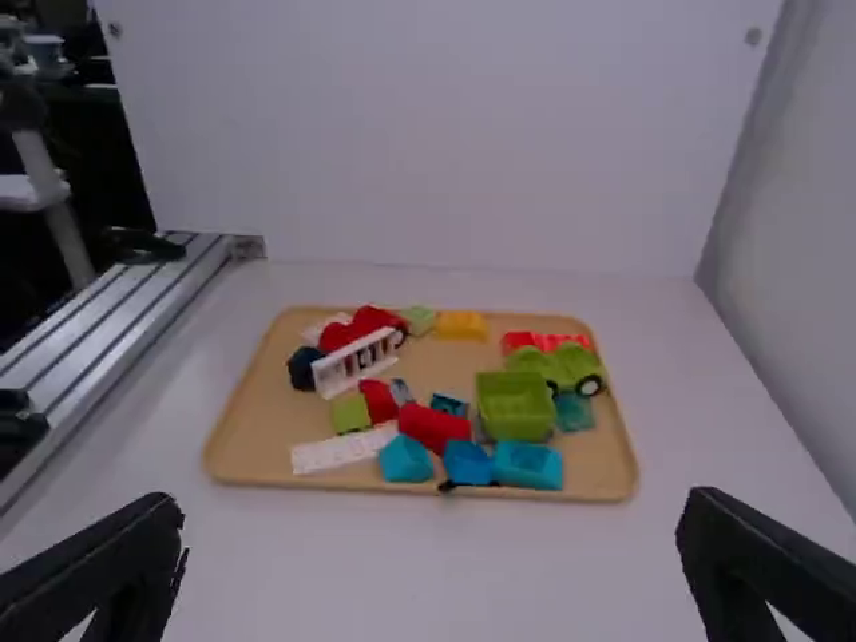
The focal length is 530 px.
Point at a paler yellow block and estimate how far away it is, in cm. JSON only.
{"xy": [459, 324], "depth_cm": 60.9}
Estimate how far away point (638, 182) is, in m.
0.675
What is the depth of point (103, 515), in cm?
41.5
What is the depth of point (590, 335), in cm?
61.3
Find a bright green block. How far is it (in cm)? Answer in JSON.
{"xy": [352, 417], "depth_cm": 48.1}
